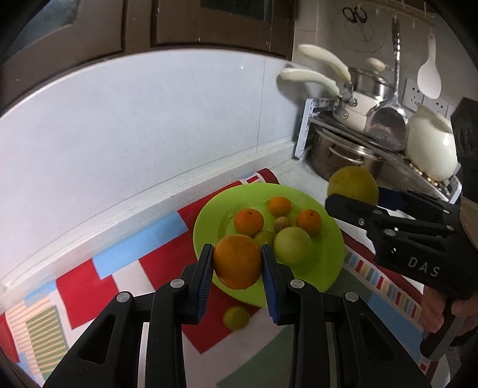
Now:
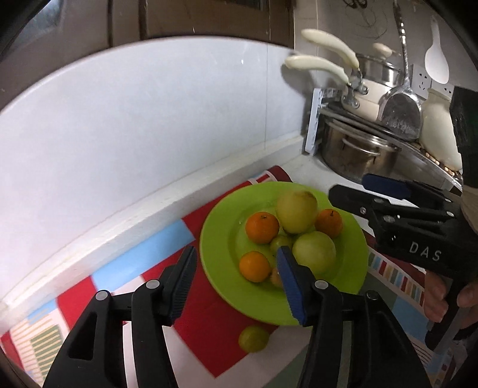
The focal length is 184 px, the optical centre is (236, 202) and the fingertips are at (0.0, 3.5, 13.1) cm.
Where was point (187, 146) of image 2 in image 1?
[187, 146]
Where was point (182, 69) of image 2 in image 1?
[187, 78]
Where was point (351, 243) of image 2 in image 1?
[329, 241]
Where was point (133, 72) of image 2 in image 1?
[143, 78]
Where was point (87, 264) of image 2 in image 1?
[89, 248]
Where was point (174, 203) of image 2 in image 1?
[171, 196]
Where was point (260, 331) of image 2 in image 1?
[243, 311]
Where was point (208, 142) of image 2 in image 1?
[205, 144]
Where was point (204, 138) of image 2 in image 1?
[202, 140]
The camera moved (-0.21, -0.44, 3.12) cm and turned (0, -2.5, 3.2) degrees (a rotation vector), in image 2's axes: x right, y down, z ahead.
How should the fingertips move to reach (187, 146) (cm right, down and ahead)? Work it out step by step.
In image 1: (187, 146)
Lens distortion: small
Without the rotation = (187, 146) rotated by (0, 2.5, -3.2) degrees = (192, 149)
Disparity in x = 192 - 187 = 5 px, too small to triangulate
Depth: about 22.6 cm
Right of the camera: about -6.4 cm
Down from the camera: about -7.4 cm
Offset = (right, down, depth) - fingertips = (-6.4, -7.4, 22.6) - (0.0, 3.5, 13.1) = (-6.4, -10.9, 9.5) cm
Between the fingers? no
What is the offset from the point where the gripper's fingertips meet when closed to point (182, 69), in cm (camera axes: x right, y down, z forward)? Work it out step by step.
In image 1: (187, 78)
Lens distortion: too large to triangulate
Depth: about 16.2 cm
Right of the camera: about -6.1 cm
Down from the camera: about -15.1 cm
Offset = (right, down, depth) - fingertips = (-6.1, -15.1, 16.2) - (0.0, 3.5, 13.1) = (-6.1, -18.6, 3.1) cm
Between the fingers? no
